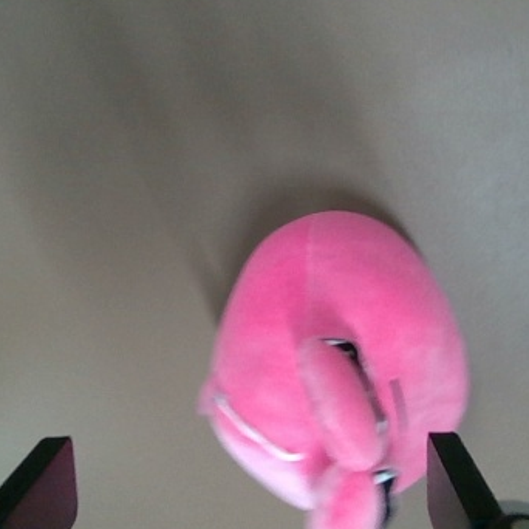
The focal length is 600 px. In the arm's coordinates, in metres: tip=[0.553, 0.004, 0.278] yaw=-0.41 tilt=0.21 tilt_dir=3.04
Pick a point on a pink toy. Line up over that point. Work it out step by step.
Pink toy: pixel (341, 356)
Where the gripper would land: (331, 279)
Gap right in the image: about 0.011 m
Gap up in the image: about -0.023 m
Image right, in the arm's axes = (cos(yaw), sin(yaw)) = (cos(-0.41), sin(-0.41)) = (0.917, -0.399)
Image up, in the arm's axes = (-sin(yaw), cos(yaw)) = (0.399, 0.917)
Move = gap right * image right + gap up * image up = 0.011 * (0.917, -0.399) + (-0.023) * (0.399, 0.917) = (0.001, -0.025) m
Target = tip + move = (0.553, 0.004) + (0.001, -0.025) = (0.554, -0.021) m
Distance to move = sqrt(0.001^2 + (-0.025)^2) = 0.025 m
Lined up already (within 0.02 m)? 0.025 >= 0.02, so no
